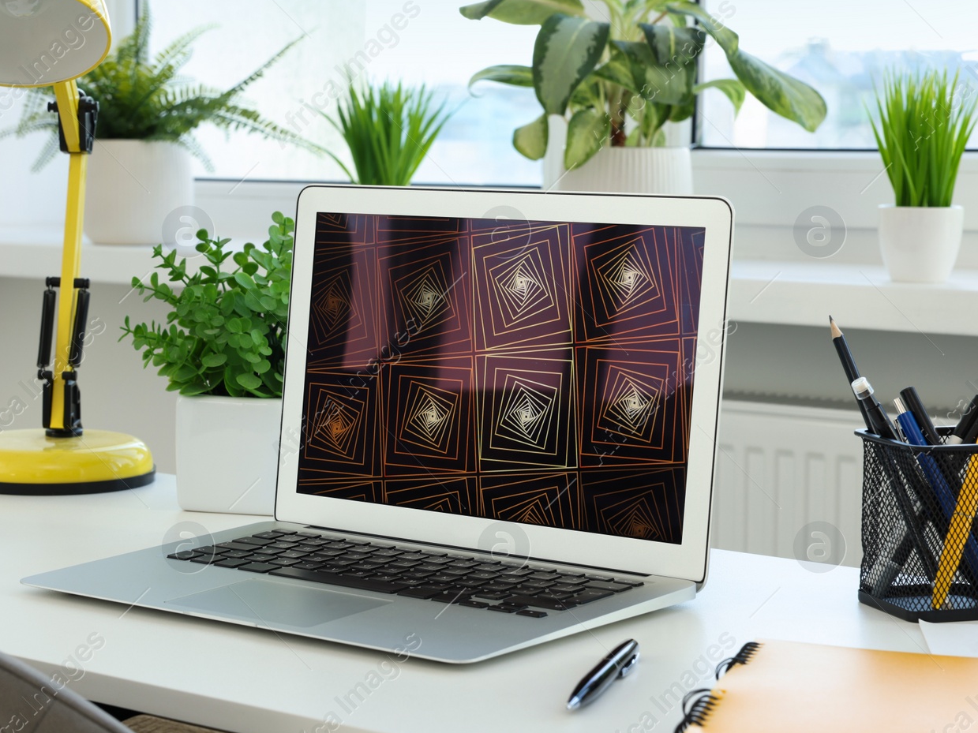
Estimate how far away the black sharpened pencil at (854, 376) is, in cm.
80.6
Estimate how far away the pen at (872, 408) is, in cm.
79.2
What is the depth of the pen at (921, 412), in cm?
79.3
